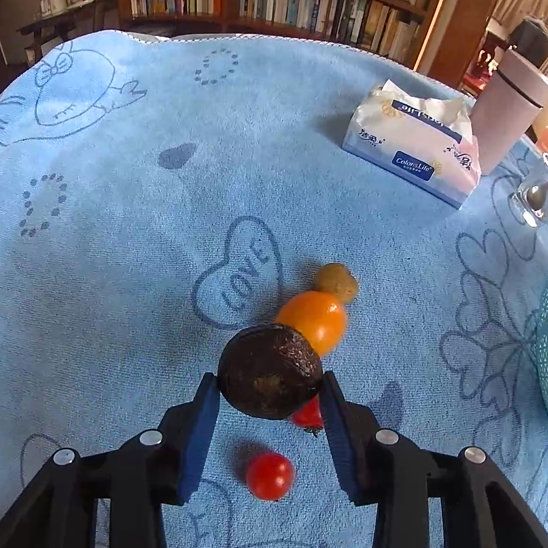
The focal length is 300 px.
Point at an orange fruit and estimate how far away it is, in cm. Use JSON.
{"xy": [316, 314], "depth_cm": 16.0}
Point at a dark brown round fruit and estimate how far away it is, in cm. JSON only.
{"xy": [270, 369], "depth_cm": 11.0}
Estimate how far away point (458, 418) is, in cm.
17.2
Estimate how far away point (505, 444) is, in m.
0.16
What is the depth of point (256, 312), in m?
0.19
